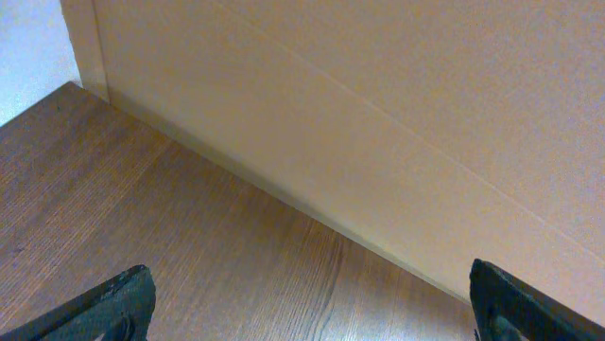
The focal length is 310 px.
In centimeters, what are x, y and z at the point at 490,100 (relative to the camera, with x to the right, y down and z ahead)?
(15.8, -5.7, 25.3)

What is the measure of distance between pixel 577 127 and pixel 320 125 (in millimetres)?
221

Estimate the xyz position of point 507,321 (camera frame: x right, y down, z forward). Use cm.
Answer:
(4.9, 3.6, 7.2)

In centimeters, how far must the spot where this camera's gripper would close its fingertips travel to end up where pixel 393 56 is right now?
22.5

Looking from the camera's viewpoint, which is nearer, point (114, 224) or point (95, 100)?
point (114, 224)

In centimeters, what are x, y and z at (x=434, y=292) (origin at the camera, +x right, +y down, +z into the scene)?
(19.1, 17.4, 43.3)

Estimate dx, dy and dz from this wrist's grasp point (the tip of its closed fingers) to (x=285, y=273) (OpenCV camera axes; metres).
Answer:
(-0.018, 0.090, 0.273)

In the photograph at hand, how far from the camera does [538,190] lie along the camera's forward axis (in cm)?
29.1

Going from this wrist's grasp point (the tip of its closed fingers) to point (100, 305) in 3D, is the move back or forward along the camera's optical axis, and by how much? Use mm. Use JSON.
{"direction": "back", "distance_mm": 27}

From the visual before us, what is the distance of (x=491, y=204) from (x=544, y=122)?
0.350ft

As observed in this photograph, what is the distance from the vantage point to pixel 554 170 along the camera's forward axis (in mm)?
271

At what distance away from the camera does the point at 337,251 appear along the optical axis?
1.344 feet

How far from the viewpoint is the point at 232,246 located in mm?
361

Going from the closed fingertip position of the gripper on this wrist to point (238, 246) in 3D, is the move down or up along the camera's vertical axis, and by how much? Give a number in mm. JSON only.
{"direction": "down", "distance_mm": 57}

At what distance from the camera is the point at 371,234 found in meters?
0.438

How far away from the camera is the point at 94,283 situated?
294 mm

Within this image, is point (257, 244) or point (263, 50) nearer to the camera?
point (263, 50)

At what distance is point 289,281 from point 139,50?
332mm

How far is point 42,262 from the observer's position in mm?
288

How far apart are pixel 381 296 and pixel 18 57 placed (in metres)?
0.494

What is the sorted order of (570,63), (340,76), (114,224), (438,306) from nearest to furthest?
(570,63)
(340,76)
(114,224)
(438,306)

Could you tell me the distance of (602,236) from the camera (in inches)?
11.72

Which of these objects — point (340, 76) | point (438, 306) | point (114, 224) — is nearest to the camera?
point (340, 76)

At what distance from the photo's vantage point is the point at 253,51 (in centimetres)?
30.9

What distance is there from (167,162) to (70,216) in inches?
4.55

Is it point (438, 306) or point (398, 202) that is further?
point (438, 306)

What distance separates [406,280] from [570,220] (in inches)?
7.99
